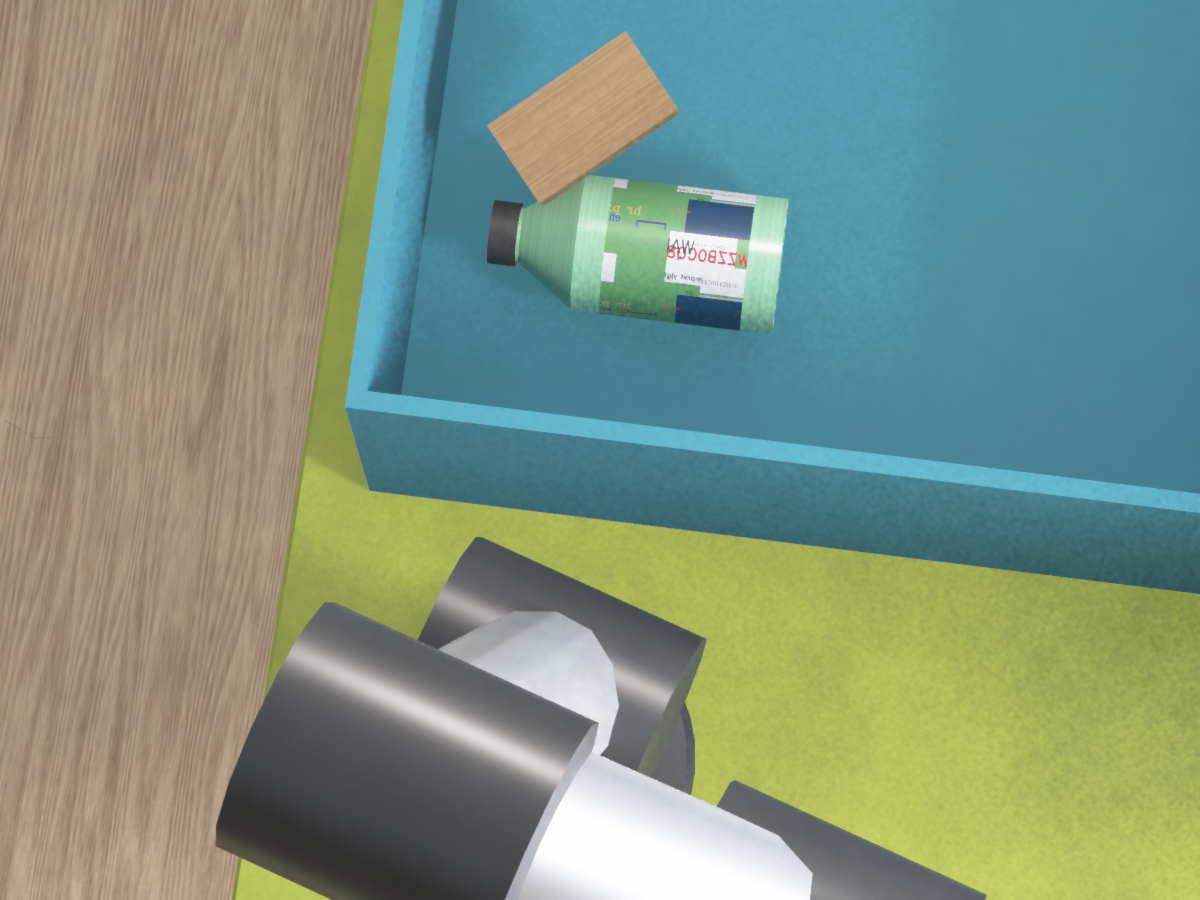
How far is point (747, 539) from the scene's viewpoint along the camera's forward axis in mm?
2256

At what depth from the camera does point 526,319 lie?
7.473 ft

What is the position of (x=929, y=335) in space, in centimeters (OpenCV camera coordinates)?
(15.6, -5.4, 227.3)

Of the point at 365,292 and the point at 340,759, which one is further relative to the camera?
the point at 365,292

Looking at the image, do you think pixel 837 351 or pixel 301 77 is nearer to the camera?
pixel 837 351

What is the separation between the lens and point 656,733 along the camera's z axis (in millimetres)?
2005

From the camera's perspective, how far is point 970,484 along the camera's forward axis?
2086 millimetres

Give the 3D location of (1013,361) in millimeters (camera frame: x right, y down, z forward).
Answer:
(195, -42, 2270)

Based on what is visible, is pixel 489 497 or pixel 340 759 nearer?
pixel 340 759

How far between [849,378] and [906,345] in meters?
0.031

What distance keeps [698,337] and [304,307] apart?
0.726 metres

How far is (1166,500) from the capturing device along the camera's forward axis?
82.00 inches

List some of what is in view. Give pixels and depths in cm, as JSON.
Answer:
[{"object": "bottle", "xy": [650, 251], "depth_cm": 221.9}]

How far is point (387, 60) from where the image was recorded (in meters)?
2.311

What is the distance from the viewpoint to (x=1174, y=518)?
2098mm

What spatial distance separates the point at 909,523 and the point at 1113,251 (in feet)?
0.634

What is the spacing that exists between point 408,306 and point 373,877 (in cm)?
60.5

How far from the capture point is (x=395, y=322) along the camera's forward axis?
219.5 cm
